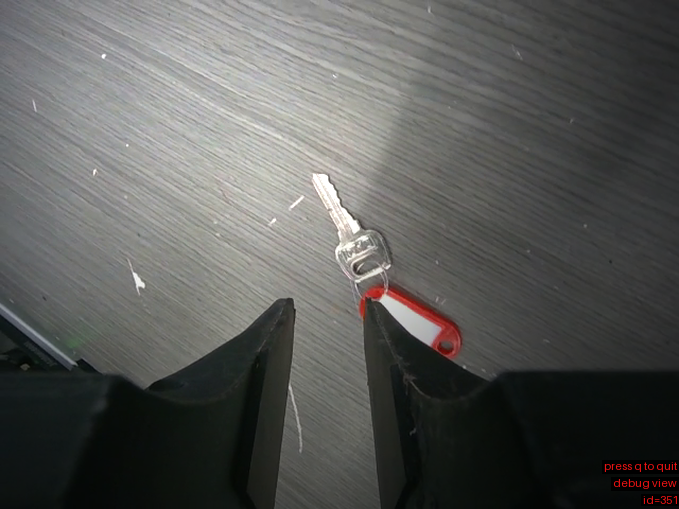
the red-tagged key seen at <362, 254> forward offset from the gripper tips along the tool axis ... 1.6 in
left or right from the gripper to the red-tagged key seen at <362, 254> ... Right
